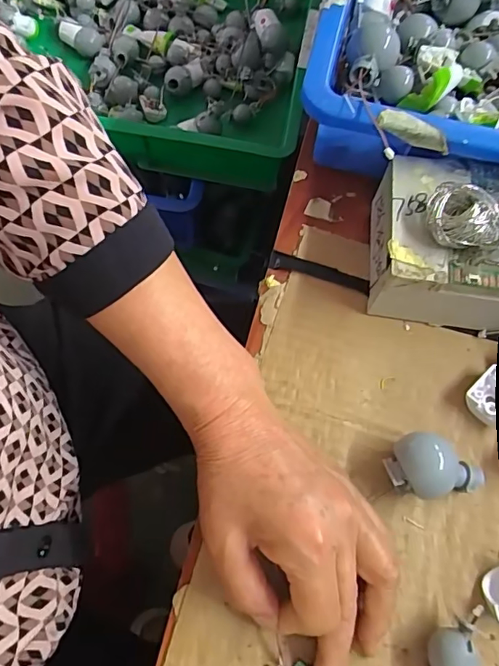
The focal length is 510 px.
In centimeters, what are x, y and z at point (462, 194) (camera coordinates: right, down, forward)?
(12.8, -8.3, 30.7)

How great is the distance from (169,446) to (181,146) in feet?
1.093

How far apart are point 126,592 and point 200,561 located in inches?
21.80

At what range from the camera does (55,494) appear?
0.312 metres

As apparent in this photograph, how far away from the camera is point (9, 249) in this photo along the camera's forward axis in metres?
0.258

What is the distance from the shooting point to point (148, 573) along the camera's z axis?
77.6cm

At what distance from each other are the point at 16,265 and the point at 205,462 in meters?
0.143

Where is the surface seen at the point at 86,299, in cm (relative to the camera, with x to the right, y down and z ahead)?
(-8.5, -1.8, 26.3)

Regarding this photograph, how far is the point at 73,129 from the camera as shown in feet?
0.806

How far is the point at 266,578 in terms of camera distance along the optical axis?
26.8cm

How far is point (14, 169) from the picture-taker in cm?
23.0

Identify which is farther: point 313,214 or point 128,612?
point 128,612

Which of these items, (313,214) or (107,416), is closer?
(313,214)

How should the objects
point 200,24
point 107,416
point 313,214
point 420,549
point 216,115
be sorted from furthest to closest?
point 200,24
point 216,115
point 107,416
point 313,214
point 420,549

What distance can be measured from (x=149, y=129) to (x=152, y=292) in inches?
14.65

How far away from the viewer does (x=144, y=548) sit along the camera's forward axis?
2.567 ft

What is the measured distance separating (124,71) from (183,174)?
0.179 metres

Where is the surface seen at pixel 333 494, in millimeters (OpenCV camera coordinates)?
(42, 81, 262)

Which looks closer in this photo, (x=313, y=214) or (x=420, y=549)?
(x=420, y=549)

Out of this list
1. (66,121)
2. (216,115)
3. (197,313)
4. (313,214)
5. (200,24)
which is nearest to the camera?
(66,121)

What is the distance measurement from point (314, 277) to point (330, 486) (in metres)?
0.149

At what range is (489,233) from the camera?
298mm

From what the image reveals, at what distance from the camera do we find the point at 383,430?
32.8cm
